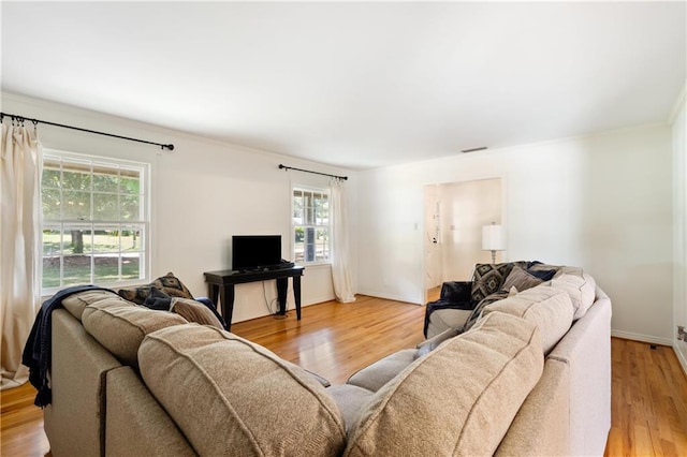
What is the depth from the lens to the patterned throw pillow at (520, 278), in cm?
250.8
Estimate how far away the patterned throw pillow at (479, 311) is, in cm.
196.9
